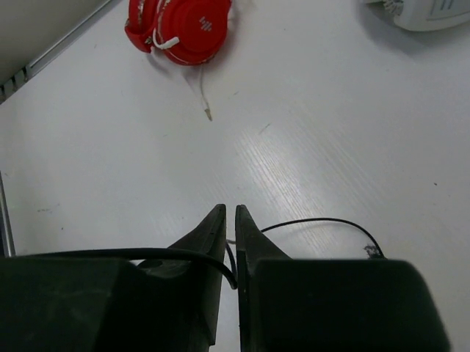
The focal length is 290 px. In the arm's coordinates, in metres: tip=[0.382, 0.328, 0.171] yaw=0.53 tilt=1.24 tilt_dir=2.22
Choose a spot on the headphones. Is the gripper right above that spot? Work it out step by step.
Headphones: pixel (186, 28)
Spot straight below the gripper: (284, 244)
Gap right in the image ≈ -0.089 m
Gap up in the image ≈ 0.236 m
Image right, in the arm's axes = (cos(yaw), sin(yaw)) = (cos(0.53), sin(0.53)) = (0.863, 0.506)
Image up, in the arm's axes = (-sin(yaw), cos(yaw)) = (-0.506, 0.863)
Move = gap right × image right + gap up × image up = -0.089 × (0.863, 0.506) + 0.236 × (-0.506, 0.863) = (-0.196, 0.159) m
Target = tip + move = (0.382, 0.328) + (-0.196, 0.159) = (0.186, 0.487) m
Length of the move = √((-0.196)² + 0.159²) = 0.252 m
Lined up (within 0.02 m)? 0.252 ≥ 0.02, so no
